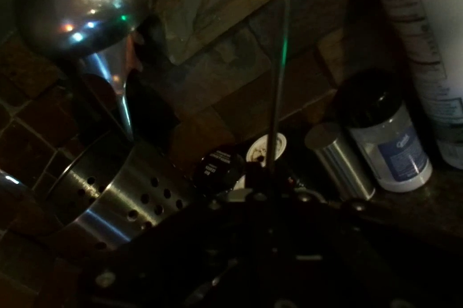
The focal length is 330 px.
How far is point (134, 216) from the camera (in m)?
0.239
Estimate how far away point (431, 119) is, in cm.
24.9
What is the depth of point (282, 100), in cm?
28.9
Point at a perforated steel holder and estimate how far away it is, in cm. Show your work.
Location: (121, 189)
Endpoints: (62, 224), (165, 158)
Size in pixels = √((165 − 62)² + (224 − 158)²) = 122 px
True size ≈ 9.1 cm
Depth = focal length × true size / size in pixels = 330 × 9.1 / 122 = 24.6 cm
